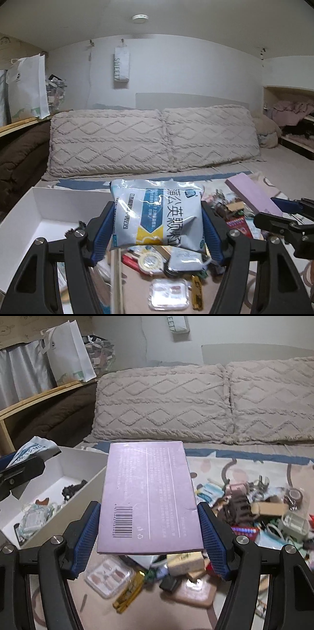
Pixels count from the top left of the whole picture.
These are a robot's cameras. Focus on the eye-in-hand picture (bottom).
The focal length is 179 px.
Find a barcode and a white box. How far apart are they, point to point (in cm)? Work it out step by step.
Barcode: at (124, 522), depth: about 10.4 cm
White box: at (78, 462), depth: about 50.0 cm
Offset in the image plane: about 19.5 cm
Depth offset = 50.0 - 10.4 = 39.6 cm
Distance = sqrt(offset in the image plane^2 + depth offset^2) = sqrt(19.5^2 + 39.6^2) = 44.1 cm
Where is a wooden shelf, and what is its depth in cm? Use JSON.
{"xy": [3, 416], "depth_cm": 51.8}
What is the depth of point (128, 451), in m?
0.144
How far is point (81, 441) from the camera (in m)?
0.856
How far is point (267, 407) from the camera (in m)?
0.563
